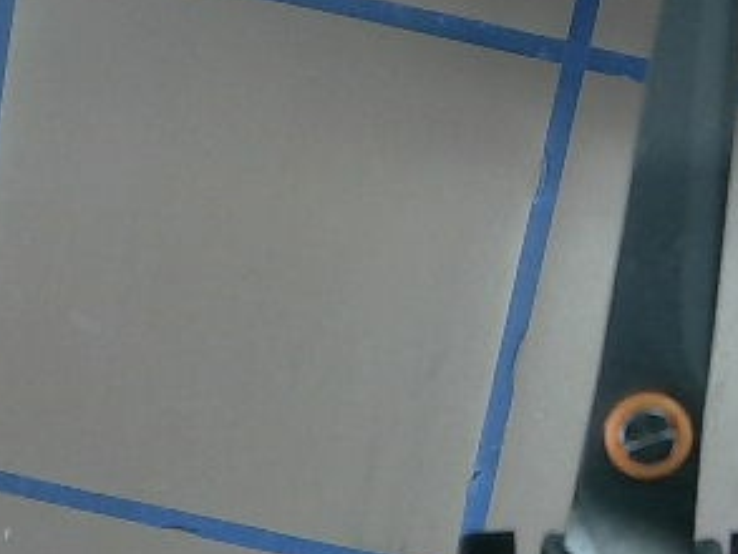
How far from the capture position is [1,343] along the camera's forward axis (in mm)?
548

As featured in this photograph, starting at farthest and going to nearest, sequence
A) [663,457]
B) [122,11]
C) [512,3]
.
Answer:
[122,11] → [512,3] → [663,457]

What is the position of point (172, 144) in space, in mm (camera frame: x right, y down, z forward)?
(-83, -57, 511)

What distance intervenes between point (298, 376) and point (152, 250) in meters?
0.084

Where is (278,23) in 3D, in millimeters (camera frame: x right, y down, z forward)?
(-38, -106, 490)

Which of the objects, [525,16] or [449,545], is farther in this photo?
[449,545]

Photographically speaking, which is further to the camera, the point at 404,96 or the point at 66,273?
the point at 66,273

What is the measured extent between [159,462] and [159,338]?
5.8 centimetres

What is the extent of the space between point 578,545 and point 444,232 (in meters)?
0.356

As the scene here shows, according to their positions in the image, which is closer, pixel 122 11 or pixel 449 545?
pixel 122 11

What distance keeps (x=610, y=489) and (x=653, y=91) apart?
0.173ft

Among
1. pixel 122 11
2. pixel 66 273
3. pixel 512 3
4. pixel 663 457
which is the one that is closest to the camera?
pixel 663 457

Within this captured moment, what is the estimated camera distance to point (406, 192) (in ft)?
1.634

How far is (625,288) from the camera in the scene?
0.492 ft

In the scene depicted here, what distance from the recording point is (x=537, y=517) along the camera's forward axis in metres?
0.524

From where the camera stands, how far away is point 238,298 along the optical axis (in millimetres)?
523

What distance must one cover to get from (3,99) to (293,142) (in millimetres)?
125

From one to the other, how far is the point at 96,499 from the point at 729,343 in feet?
0.958

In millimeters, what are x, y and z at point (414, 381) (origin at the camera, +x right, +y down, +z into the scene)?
(20, 46, 519)

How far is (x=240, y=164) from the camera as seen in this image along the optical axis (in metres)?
0.508

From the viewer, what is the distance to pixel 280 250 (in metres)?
0.514

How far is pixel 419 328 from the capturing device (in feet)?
1.681

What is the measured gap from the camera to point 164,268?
0.526 meters
